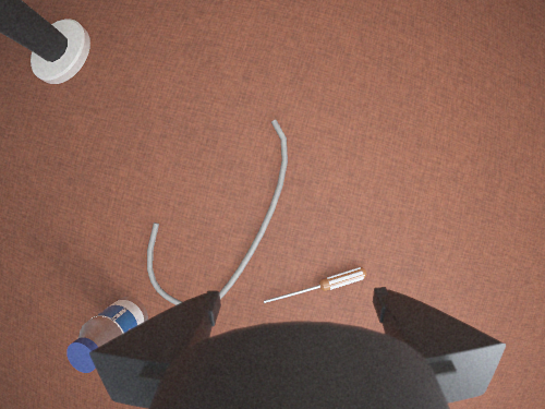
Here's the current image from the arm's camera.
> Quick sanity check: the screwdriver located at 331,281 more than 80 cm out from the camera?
No
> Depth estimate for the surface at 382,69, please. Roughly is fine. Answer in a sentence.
Along the camera's viewing axis, the surface at 382,69 is 38 cm out.
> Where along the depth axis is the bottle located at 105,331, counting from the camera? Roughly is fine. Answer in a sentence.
From the viewpoint of this photo, the bottle located at 105,331 is 27 cm away.
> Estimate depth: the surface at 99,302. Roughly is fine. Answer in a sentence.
Looking through the camera, the surface at 99,302 is about 37 cm away.
